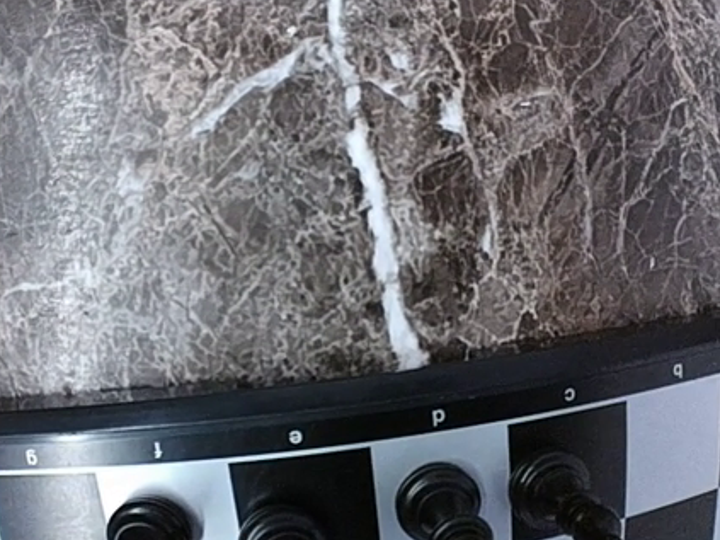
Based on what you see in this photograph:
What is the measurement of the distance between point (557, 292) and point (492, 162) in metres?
0.04

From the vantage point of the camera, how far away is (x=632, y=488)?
5.12 inches

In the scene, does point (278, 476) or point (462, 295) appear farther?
point (462, 295)

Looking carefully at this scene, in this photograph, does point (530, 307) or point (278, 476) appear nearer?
point (278, 476)

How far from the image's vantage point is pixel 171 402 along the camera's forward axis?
4.76 inches

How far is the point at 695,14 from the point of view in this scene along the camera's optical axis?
15.0 cm

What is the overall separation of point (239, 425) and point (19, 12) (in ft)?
0.41

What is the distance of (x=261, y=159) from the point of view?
0.452ft

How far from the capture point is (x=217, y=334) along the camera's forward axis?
0.450 ft

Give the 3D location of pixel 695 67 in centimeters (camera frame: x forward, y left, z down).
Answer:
(14.9, -10.1, -6.1)

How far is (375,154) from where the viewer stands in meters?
0.14

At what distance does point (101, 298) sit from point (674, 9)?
7.19 inches

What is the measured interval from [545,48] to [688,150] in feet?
0.17

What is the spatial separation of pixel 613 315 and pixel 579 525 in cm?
6.4

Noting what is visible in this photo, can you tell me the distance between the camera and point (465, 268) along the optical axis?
0.468 feet

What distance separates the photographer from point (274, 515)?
0.385 ft

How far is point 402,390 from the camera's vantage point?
12.4 centimetres

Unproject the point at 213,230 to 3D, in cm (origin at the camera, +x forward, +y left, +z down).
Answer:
(13.7, 3.5, -0.9)

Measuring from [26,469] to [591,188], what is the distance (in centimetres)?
15.8

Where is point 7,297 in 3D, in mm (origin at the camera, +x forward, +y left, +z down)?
(132, 91, 7)
